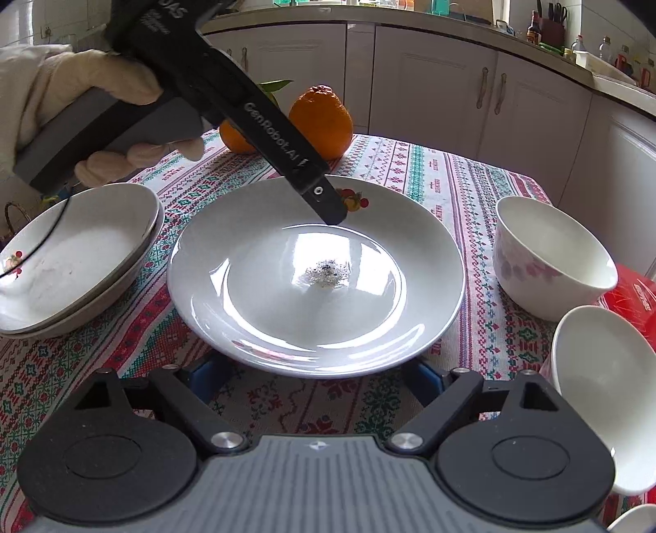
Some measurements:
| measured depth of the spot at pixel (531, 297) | 165 millimetres |
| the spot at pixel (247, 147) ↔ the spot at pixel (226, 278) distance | 254 millimetres |
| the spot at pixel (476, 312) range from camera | 188 millimetres |
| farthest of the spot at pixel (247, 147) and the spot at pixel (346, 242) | the spot at pixel (247, 147) |
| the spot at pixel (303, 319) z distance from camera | 163 millimetres |
